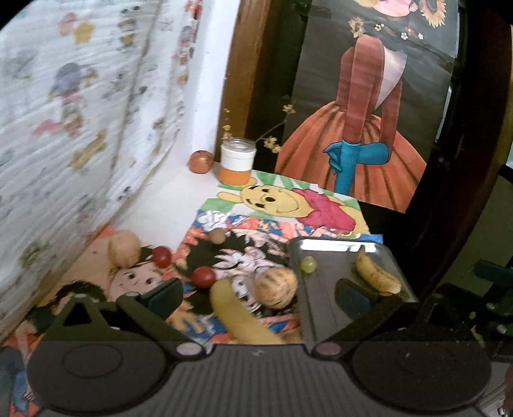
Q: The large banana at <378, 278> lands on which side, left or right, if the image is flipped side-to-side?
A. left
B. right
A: A
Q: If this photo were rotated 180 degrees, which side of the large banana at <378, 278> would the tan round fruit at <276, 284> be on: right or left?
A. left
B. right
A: B
